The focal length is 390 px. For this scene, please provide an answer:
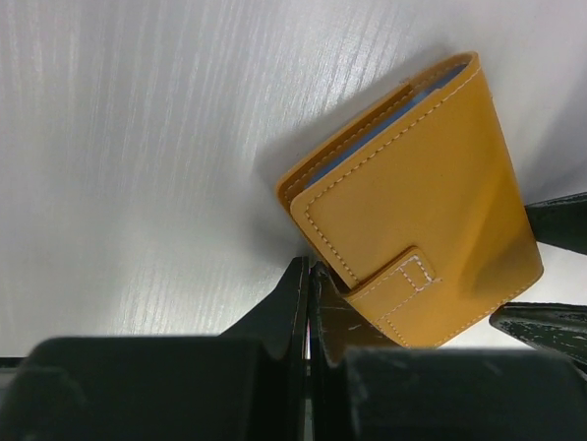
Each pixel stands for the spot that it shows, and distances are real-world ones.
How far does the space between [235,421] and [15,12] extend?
0.351 ft

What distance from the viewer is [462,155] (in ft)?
0.393

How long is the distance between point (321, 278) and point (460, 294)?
65 mm

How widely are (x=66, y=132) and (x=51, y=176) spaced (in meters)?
0.014

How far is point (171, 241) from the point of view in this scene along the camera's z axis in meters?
0.129

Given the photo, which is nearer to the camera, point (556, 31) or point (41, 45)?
point (41, 45)

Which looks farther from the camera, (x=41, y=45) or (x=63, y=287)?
(x=63, y=287)

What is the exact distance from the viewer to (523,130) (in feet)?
0.467

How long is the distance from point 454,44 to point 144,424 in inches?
5.17

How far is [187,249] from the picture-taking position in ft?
0.433

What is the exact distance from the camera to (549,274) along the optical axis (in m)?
0.189

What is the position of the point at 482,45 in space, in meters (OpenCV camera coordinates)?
(0.062, -0.057, 0.122)

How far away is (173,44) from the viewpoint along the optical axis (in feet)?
0.334

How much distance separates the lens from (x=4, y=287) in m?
0.123

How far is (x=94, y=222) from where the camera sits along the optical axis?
12.0 centimetres

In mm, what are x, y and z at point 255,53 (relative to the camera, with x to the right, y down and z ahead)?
(-11, -47, 108)
